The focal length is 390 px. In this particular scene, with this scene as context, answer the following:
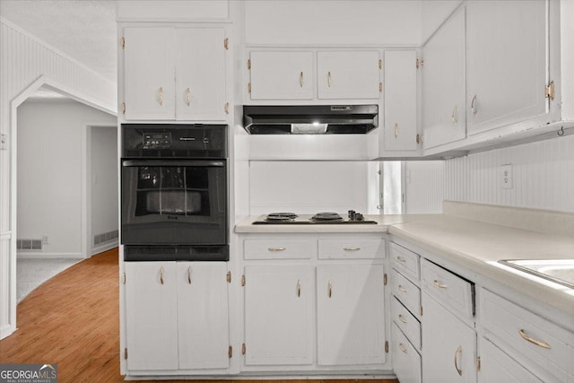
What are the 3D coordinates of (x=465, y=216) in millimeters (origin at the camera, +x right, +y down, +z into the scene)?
(1180, 166, 2564)

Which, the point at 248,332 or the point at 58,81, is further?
the point at 58,81

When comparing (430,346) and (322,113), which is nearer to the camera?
(430,346)

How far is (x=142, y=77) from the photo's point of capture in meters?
2.29

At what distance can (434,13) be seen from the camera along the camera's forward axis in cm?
241

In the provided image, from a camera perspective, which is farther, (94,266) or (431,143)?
(94,266)

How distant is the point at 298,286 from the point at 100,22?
2.77m

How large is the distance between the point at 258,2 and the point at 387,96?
1.08 m

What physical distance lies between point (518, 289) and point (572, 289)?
0.14 m

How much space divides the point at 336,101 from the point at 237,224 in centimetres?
105

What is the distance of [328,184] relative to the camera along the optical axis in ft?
10.2

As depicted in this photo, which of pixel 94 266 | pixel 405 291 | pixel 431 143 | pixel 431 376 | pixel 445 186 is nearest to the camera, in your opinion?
pixel 431 376

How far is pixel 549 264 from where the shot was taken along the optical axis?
118 cm

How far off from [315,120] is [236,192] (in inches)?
28.8

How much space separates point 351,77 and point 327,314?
154 centimetres

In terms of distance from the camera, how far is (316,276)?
234 cm

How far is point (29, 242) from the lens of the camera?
20.4 feet

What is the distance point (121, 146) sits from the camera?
2.26 meters

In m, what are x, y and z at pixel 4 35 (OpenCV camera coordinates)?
(-2.29, -1.27, 3.16)

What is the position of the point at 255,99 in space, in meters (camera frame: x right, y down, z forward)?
(-0.21, -0.62, 2.61)

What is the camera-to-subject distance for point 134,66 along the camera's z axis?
7.50 feet

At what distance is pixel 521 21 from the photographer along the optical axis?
4.95 ft

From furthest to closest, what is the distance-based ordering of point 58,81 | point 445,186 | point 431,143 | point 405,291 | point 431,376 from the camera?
point 58,81, point 445,186, point 431,143, point 405,291, point 431,376
